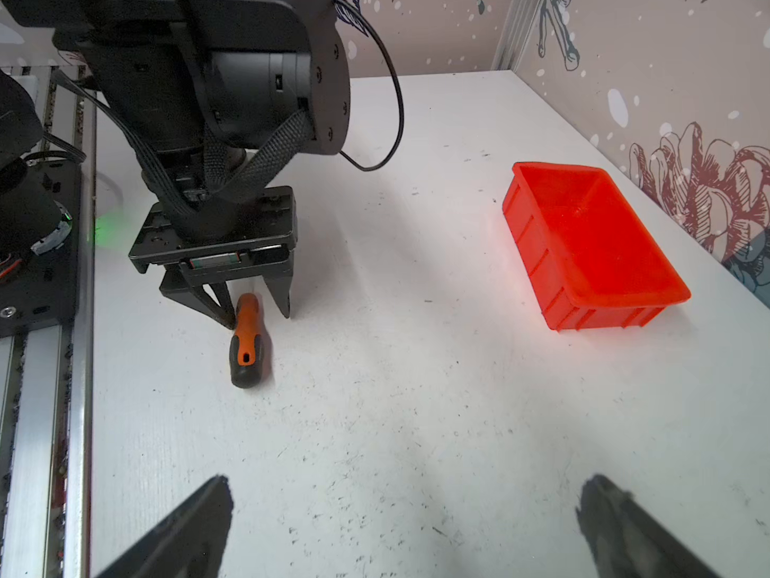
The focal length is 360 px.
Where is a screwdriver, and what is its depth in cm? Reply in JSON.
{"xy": [247, 341], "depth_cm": 28.6}
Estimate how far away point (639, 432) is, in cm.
32.4
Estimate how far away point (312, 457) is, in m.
0.269
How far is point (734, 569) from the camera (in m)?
0.273
